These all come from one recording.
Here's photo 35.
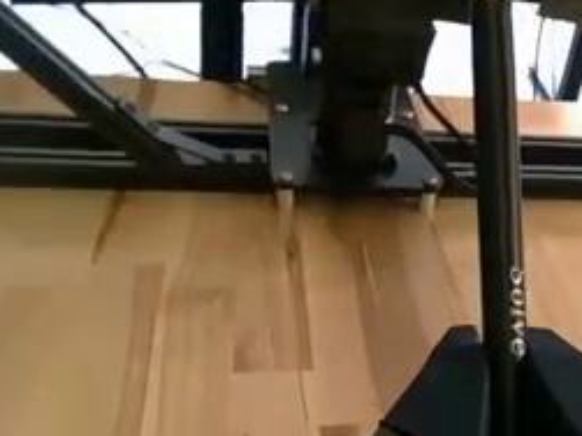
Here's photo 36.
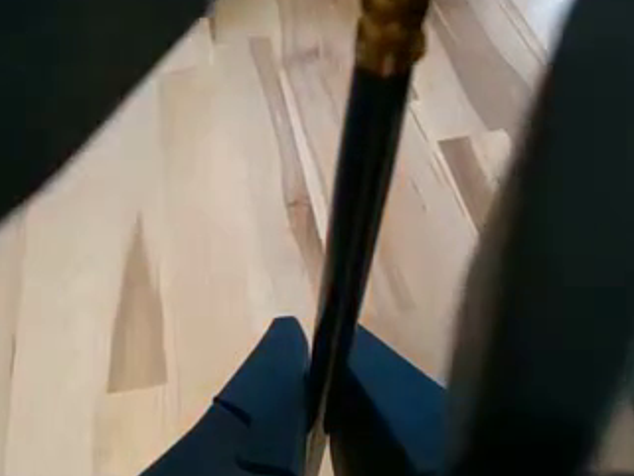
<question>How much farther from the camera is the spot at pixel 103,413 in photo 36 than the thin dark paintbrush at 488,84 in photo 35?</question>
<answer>208 mm.</answer>
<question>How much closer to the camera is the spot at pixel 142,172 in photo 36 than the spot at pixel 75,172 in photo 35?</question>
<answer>154 mm.</answer>
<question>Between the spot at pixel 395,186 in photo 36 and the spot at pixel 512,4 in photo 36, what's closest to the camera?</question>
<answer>The spot at pixel 395,186 in photo 36.</answer>
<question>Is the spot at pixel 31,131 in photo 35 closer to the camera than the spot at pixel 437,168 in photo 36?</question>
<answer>No.</answer>
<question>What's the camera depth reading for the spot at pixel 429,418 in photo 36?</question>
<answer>71 mm.</answer>
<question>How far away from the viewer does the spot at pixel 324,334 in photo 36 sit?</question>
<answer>83 mm.</answer>
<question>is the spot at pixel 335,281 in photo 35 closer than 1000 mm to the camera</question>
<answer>Yes.</answer>
